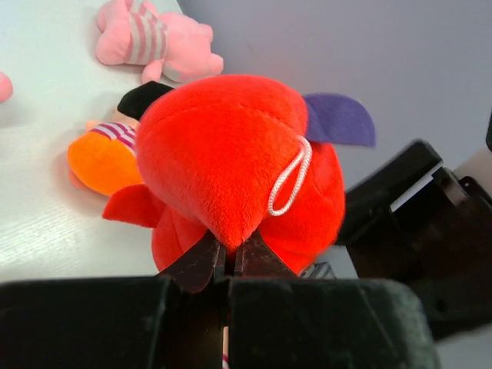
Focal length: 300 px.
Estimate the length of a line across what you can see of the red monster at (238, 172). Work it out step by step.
Physical span ~ 9.5 cm
Edge pixels: (139, 170), (342, 176)
Apparent span = sqrt((342 - 139)**2 + (176 - 170)**2) = 203 px
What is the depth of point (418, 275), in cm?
18.4
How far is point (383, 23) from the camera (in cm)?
47.8
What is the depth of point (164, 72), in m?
0.48
